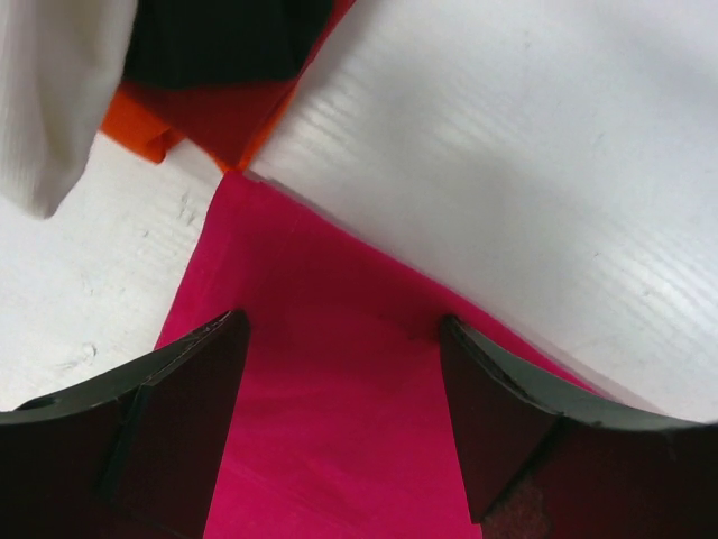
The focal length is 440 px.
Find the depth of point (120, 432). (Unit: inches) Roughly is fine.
Close to 3 inches.

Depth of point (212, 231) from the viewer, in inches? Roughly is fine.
Estimated at 6 inches.

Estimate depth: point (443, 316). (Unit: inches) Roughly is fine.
The depth is 6 inches.

